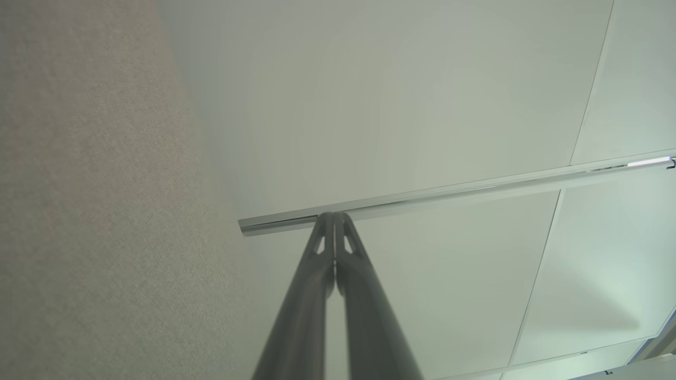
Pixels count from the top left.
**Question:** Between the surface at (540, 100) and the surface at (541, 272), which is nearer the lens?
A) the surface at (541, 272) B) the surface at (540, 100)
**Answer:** B

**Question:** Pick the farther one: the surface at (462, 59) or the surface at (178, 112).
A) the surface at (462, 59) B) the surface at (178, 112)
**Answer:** A

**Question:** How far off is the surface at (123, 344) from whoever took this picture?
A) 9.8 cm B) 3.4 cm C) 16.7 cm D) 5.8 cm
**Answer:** C

